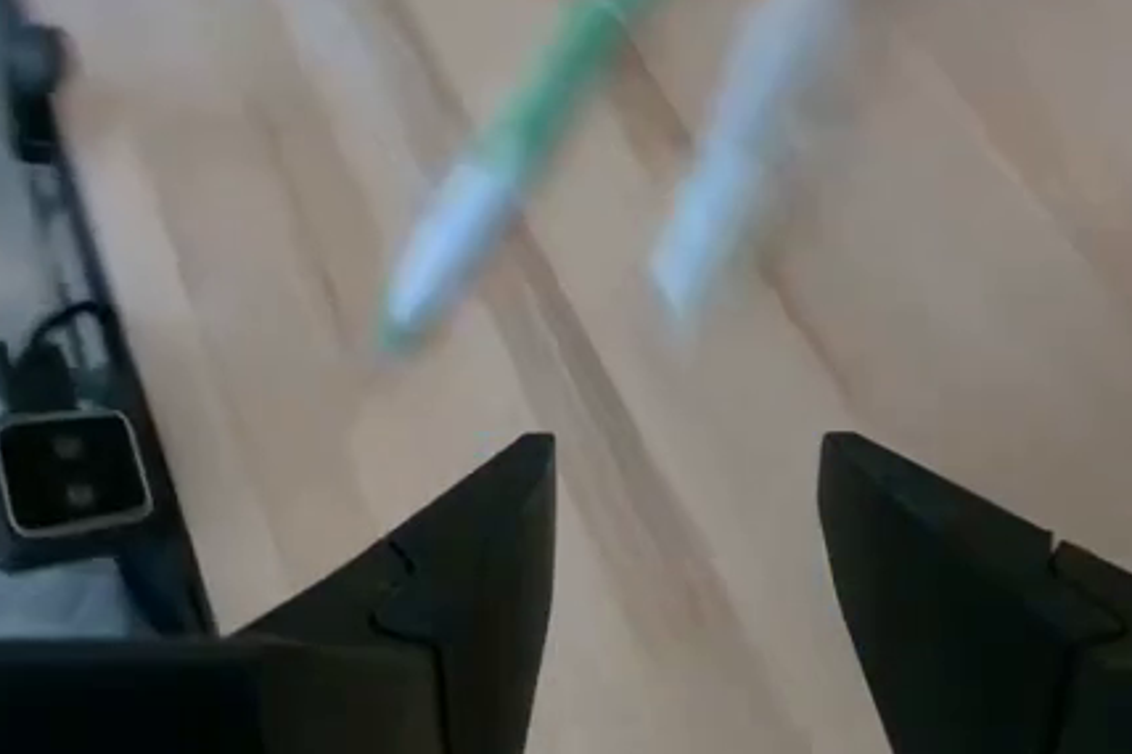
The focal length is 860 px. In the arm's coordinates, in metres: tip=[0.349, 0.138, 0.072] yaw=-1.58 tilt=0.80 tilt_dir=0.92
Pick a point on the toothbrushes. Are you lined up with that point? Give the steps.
Toothbrushes: at (546, 78)
Going straight down, the gripper lands at: (887, 442)
Offset right in the picture ≈ -0.074 m
Offset up in the picture ≈ 0.083 m
Picture right, in the arm's axes = (cos(yaw), sin(yaw)) = (cos(-1.58), sin(-1.58)) = (-0.009, -1.000)
Picture up, in the arm's axes = (-sin(yaw), cos(yaw)) = (1.000, -0.009)
Move = offset right × picture right + offset up × picture up = -0.074 × (-0.009, -1.000) + 0.083 × (1.000, -0.009) = (0.084, 0.073) m
Goal = tip + move = (0.349, 0.138) + (0.084, 0.073) = (0.433, 0.211) m
Distance to move = √(0.084² + 0.073²) = 0.111 m
Lined up (within 0.02 m)? 0.111 ≥ 0.02, so no
